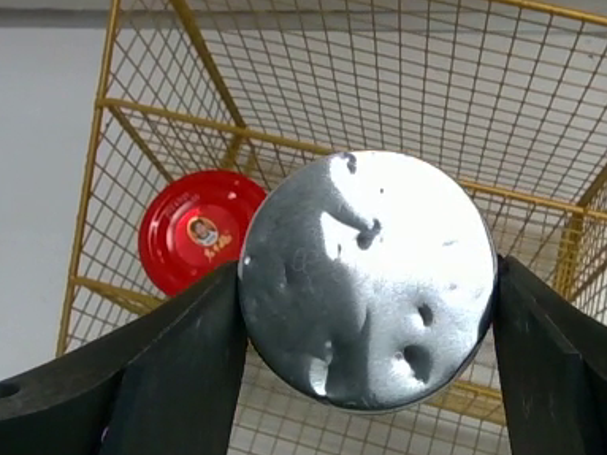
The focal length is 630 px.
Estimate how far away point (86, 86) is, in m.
0.525
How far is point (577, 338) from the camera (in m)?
0.094
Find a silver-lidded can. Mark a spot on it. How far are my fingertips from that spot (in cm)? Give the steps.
Where the fingertips would meet: pixel (372, 272), depth ≈ 14.9 cm
Silver-lidded can: pixel (368, 259), depth ≈ 13.3 cm
Ahead = object depth - fingertip depth = 13.3 - 14.9 = -1.6 cm
Right of the fingertips ≈ 0.0 cm
Down from the fingertips ≈ -0.5 cm
Total distance = sqrt(ahead^2 + right^2 + down^2) = sqrt((-1.6)^2 + 0.0^2 + (-0.5)^2) = 1.7 cm
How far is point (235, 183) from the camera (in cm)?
29.8
